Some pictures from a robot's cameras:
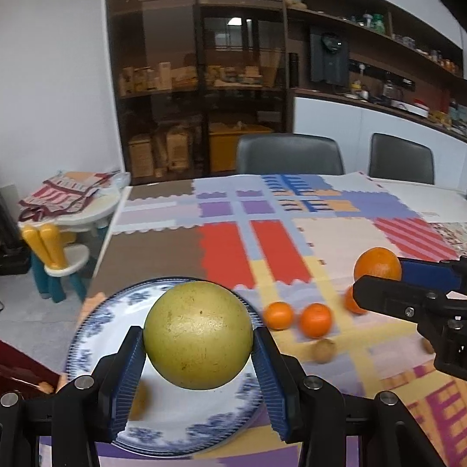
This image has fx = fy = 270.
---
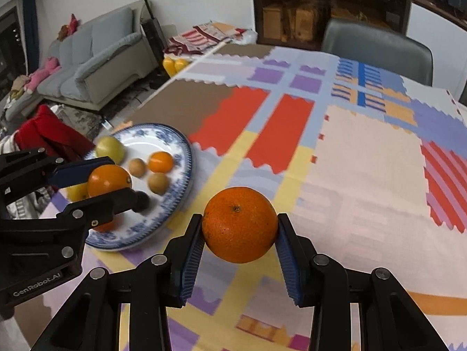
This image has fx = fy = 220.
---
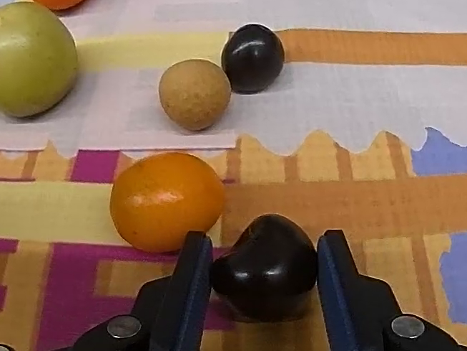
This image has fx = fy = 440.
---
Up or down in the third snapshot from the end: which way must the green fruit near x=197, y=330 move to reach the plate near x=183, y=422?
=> down
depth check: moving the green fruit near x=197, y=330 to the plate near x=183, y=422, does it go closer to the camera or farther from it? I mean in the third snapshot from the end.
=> farther
